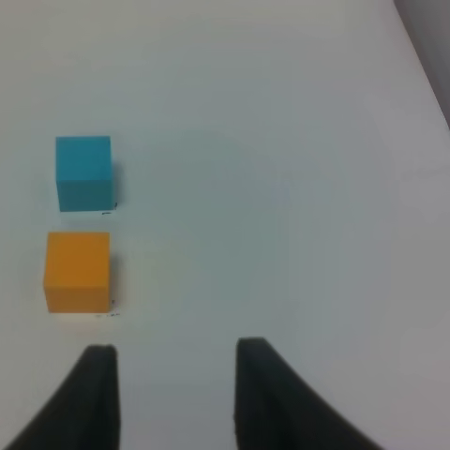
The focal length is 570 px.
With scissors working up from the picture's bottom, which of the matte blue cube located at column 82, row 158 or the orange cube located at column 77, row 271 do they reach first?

the orange cube

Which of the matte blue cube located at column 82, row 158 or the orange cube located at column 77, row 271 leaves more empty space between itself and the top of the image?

the orange cube

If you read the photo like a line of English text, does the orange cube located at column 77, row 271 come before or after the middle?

before

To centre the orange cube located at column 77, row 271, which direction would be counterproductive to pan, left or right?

right

